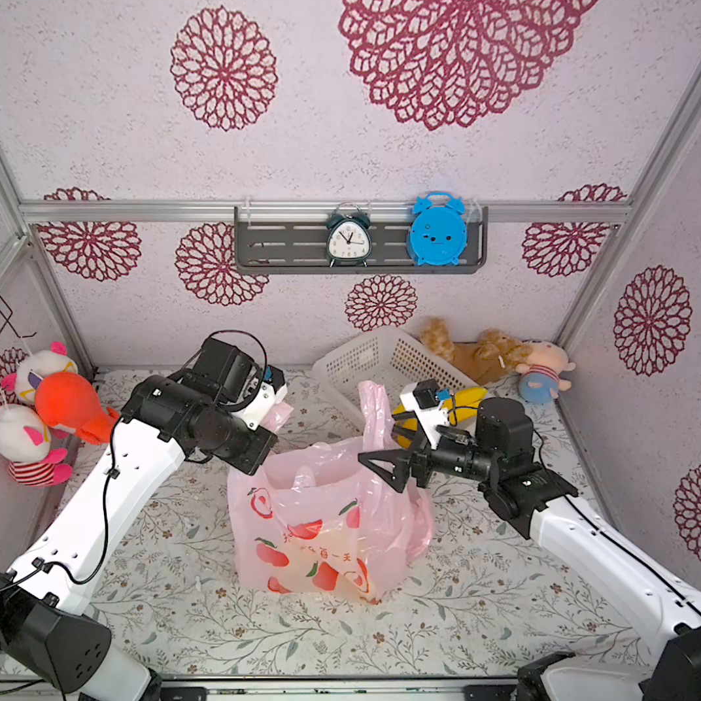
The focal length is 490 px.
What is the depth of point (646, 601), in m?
0.45
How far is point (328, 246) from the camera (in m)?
0.92
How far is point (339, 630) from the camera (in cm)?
83.9
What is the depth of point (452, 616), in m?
0.85
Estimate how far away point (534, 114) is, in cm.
83.2
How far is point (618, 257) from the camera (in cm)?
100.8
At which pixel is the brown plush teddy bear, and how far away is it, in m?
(496, 354), 1.093 m
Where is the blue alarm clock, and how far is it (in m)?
(438, 229), 0.915 m
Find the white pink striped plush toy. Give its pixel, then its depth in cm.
(16, 433), 83.9 cm
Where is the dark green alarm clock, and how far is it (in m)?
(348, 240), 0.918 m
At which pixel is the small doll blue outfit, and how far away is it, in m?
(539, 382), 1.123 m
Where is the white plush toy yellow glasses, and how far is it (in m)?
(39, 364), 0.972 m
